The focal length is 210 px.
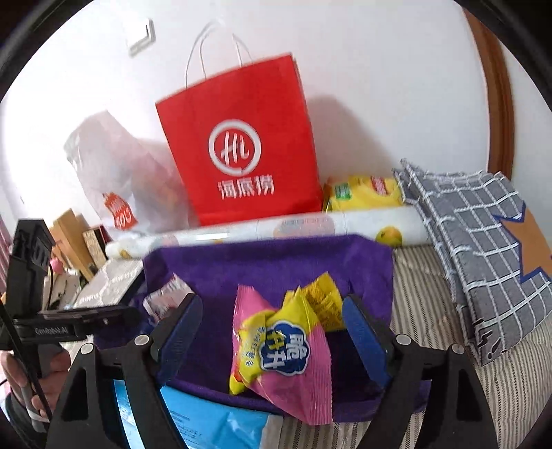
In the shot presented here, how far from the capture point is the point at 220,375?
174mm

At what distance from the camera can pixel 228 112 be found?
250 millimetres

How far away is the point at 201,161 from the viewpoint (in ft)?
1.01

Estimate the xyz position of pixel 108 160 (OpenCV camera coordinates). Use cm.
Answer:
(-29.6, -14.4, 27.7)

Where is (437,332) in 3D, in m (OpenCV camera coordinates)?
(0.171, 0.095, 0.154)

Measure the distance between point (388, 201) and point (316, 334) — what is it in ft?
0.86

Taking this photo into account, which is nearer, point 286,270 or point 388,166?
point 286,270

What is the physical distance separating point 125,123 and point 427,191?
663 millimetres

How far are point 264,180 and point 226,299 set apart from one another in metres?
0.18

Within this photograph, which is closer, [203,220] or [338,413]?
[338,413]

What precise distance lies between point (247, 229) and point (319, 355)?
21.4 cm

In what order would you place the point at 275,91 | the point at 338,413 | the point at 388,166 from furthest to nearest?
the point at 388,166 > the point at 275,91 > the point at 338,413

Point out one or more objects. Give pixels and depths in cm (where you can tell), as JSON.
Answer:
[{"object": "smaller yellow packet", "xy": [322, 303], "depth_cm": 16.6}, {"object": "pink-and-yellow bag", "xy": [279, 348], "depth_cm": 12.1}, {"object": "light-blue bag", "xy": [214, 424]}]

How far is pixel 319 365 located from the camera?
11.8 cm

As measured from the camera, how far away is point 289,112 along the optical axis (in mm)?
234

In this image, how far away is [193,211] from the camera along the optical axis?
0.41 m

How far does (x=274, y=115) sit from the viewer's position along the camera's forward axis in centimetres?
24.1

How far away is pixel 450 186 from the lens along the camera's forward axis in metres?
0.25
